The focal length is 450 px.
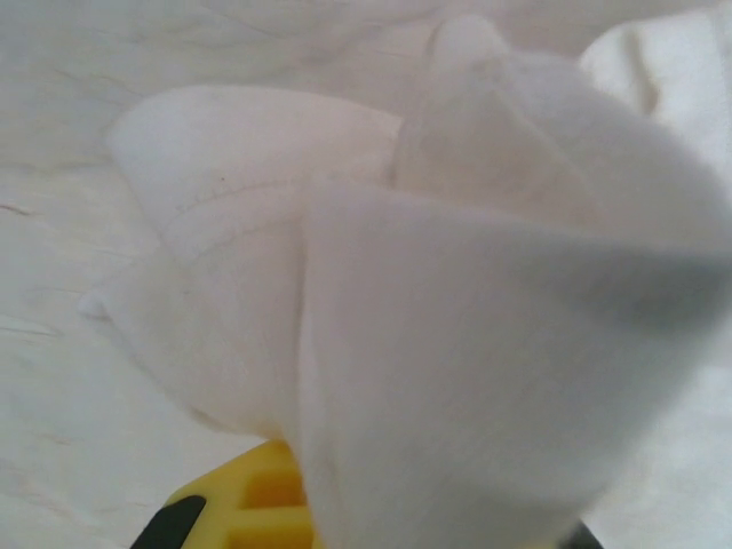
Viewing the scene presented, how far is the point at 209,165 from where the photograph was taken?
0.19 meters

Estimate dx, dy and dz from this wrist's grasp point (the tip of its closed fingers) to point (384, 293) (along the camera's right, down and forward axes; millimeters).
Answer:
(9, -28, 87)

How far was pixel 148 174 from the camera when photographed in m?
0.20

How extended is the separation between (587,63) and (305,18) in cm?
12.1

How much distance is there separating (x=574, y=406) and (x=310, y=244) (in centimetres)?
12.4

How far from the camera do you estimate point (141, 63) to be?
20.2 centimetres

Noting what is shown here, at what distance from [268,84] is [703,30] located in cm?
17.9

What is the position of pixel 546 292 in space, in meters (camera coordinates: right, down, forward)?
(0.075, 0.007, 0.180)

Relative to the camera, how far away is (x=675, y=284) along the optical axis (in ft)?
0.57

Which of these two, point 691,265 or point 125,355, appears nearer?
point 691,265

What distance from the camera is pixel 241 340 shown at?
184mm

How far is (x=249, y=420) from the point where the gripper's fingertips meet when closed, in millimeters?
106

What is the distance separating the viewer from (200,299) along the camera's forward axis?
0.19 meters

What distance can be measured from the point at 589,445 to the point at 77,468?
0.22 metres

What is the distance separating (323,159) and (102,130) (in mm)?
104

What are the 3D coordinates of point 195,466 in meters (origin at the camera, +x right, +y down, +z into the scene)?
(-0.072, 0.083, 0.194)

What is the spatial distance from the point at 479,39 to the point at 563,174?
67mm

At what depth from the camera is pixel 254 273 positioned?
0.19m

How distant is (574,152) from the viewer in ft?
0.61

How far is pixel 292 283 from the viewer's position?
7.27 inches

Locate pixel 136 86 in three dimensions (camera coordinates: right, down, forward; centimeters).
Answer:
(-10.1, -8.6, 20.2)

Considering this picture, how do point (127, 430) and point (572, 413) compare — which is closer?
point (572, 413)

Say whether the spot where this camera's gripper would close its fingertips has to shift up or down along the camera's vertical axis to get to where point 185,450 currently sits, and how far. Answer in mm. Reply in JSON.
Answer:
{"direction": "down", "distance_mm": 41}

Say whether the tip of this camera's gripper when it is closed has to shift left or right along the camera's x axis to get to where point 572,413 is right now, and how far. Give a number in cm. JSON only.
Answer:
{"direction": "right", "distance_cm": 8.3}

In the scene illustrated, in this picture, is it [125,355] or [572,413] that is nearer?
[572,413]
